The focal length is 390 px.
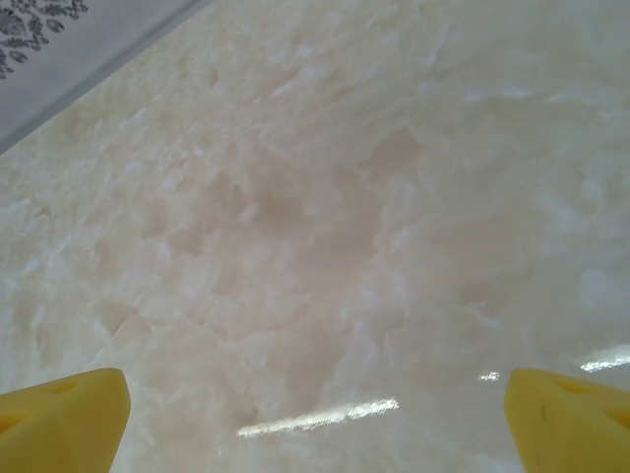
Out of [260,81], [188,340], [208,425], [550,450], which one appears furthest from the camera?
[260,81]

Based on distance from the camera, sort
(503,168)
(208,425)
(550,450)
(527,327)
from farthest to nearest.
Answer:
(208,425) > (503,168) > (527,327) > (550,450)

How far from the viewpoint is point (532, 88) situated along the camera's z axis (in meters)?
0.21

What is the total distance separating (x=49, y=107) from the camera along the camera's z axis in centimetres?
43.1

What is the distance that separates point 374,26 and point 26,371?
0.40m

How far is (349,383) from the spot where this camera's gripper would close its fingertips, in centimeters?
12.8

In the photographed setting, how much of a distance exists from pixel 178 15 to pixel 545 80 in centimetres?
34.2

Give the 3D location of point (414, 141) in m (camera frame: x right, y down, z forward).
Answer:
(0.059, -0.059, 0.229)

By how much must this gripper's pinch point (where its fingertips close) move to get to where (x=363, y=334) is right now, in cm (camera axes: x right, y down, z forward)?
(2.6, 1.7, 12.2)

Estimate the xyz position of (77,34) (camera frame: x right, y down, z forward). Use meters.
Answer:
(-0.242, -0.209, 0.388)

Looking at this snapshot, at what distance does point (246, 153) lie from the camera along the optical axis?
0.929 feet

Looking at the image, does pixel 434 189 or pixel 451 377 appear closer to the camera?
pixel 451 377

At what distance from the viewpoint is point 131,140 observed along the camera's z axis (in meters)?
0.35

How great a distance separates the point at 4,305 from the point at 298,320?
0.33 meters

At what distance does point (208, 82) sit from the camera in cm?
32.0

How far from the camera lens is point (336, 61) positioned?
0.27 m

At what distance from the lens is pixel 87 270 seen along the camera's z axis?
13.02 inches

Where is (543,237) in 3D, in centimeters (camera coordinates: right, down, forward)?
(11.2, -0.1, 18.8)

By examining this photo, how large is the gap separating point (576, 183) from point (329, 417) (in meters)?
0.17

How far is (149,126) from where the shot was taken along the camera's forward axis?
0.34 metres

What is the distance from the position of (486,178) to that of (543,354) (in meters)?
0.09

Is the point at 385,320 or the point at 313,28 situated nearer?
the point at 385,320

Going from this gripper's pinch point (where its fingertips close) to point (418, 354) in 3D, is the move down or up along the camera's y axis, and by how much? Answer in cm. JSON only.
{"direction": "down", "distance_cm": 2.4}

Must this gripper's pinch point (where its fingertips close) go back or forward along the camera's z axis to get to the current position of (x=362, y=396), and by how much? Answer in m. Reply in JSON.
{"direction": "forward", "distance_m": 0.115}

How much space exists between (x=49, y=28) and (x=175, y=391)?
14.88 inches

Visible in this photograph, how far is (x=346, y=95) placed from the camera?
0.26 m
